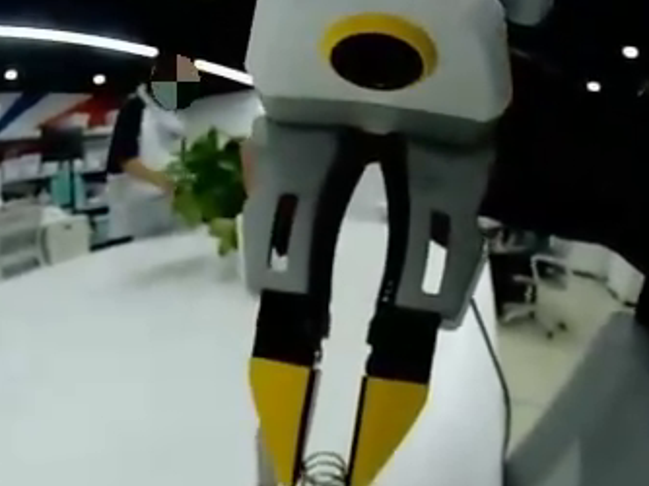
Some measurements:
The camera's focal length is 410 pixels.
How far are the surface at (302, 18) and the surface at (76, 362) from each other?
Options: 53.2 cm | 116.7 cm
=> 53.2 cm
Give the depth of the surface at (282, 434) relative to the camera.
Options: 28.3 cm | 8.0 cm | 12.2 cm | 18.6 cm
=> 12.2 cm
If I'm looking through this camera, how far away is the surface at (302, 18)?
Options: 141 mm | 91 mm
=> 91 mm
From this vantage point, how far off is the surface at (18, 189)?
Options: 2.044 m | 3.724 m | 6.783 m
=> 3.724 m
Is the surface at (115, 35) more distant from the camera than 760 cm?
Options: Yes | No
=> No
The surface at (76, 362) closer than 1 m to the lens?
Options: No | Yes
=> Yes
